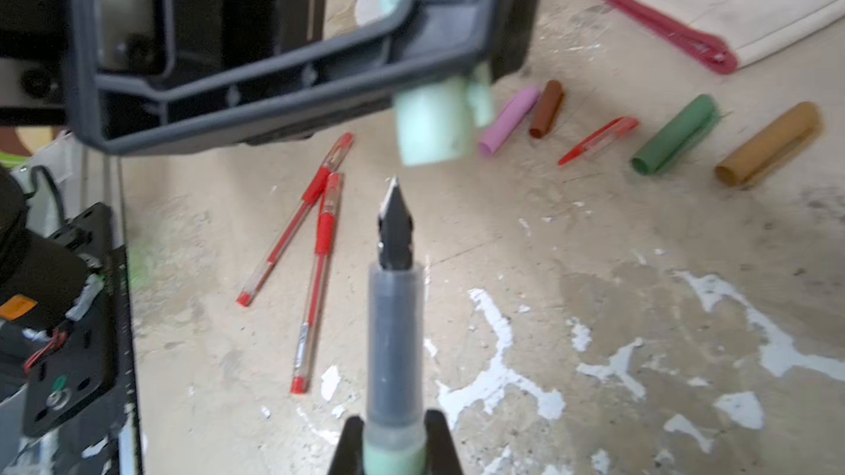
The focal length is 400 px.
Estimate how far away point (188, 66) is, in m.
0.080
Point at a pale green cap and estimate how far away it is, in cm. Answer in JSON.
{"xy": [430, 131], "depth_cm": 6.5}
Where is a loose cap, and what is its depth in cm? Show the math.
Pixel: (676, 134)
Edges: (639, 173), (716, 102)
Apparent size = sqrt((716 - 639)^2 + (173 - 102)^2) = 105 px
Real size: about 5.7 cm
Depth = focal length * real size / apparent size = 400 * 5.7 / 105 = 21.7 cm
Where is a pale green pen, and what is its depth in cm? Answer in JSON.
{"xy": [390, 328], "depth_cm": 7.0}
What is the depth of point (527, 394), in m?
0.192
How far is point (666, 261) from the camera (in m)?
0.201
